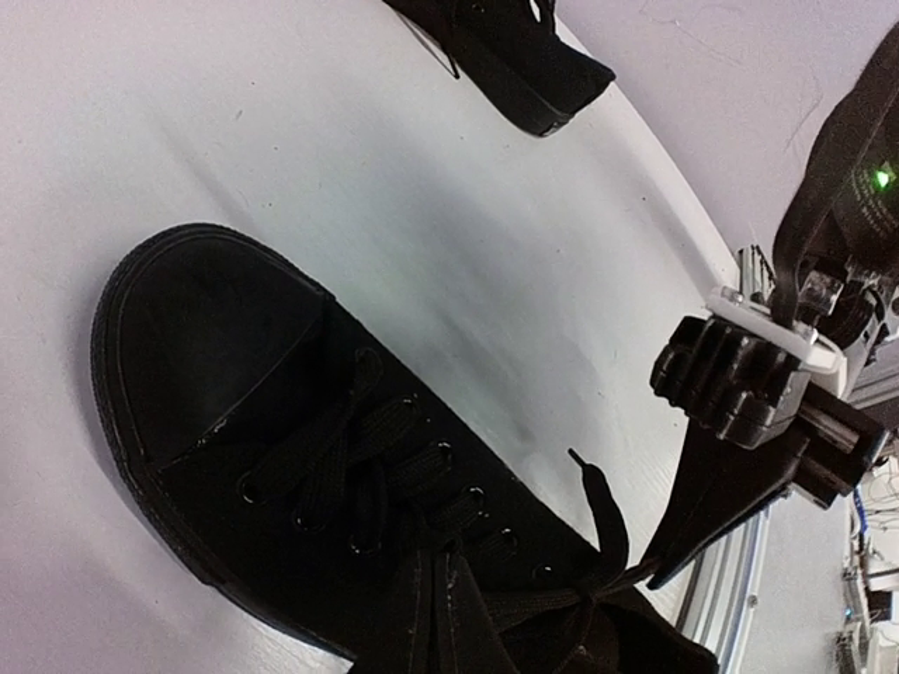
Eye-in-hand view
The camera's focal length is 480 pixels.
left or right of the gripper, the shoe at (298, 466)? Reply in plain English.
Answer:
My answer: left.
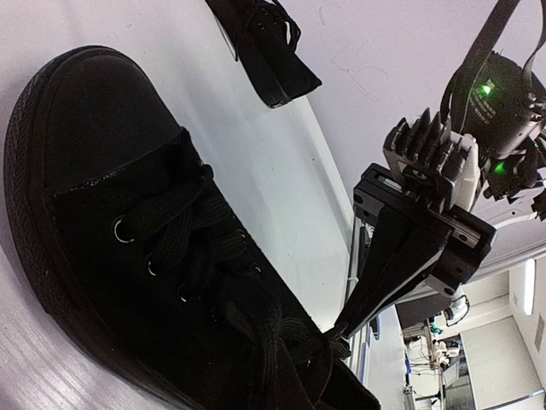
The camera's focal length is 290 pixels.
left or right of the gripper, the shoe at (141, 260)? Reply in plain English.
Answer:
My answer: left.
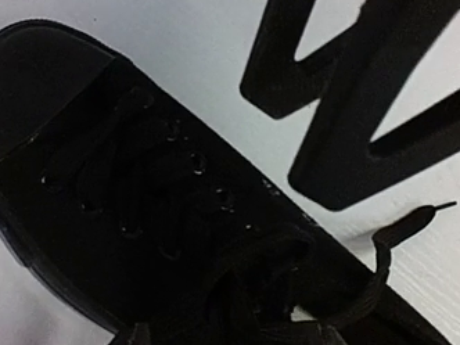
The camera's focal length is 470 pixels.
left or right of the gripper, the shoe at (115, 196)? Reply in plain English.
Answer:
My answer: left.
